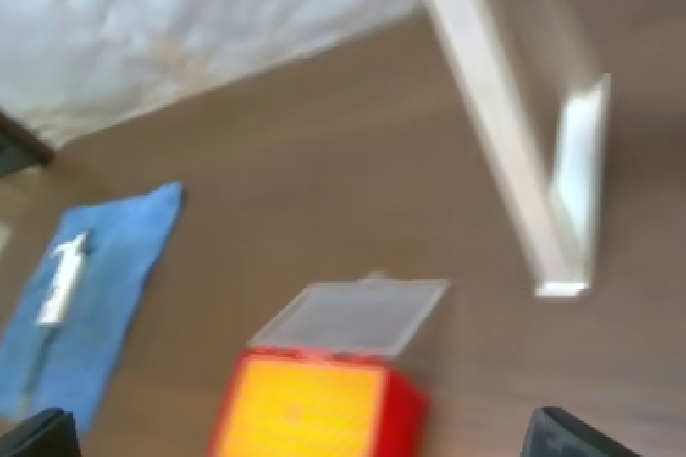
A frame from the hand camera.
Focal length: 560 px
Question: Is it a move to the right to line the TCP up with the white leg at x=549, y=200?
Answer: Yes.

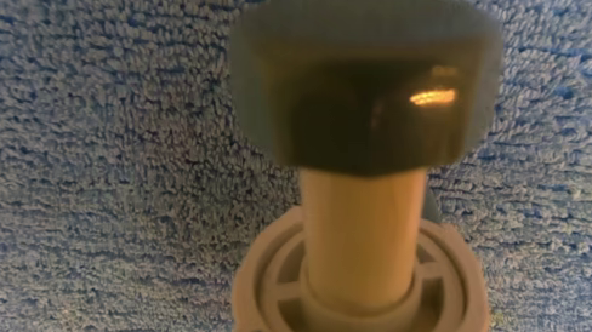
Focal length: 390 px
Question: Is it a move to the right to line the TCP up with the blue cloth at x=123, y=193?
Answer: No.

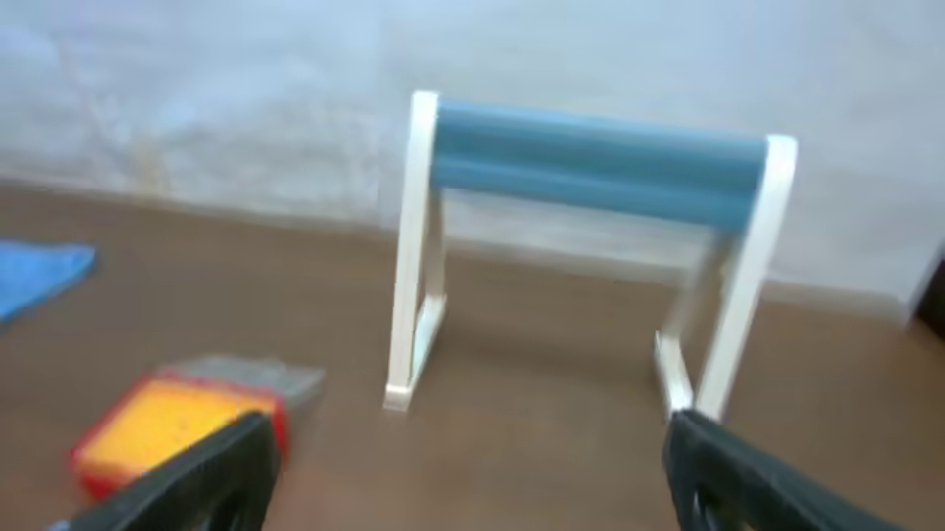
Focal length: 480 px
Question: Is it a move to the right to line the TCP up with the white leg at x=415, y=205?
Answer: No.

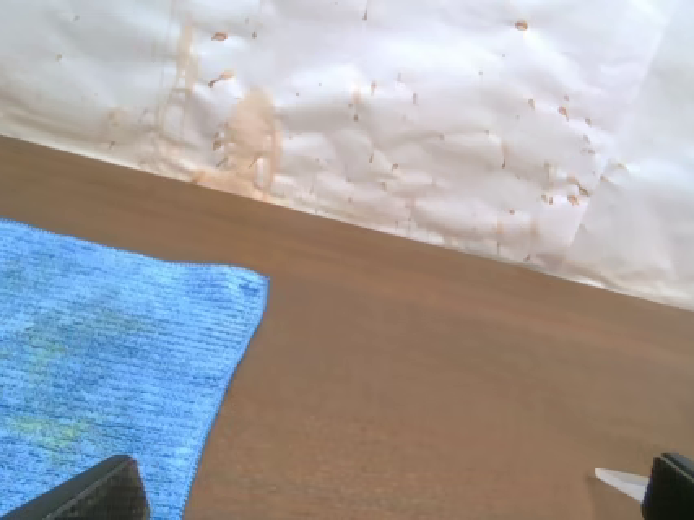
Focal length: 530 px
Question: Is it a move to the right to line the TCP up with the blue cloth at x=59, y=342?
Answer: No.

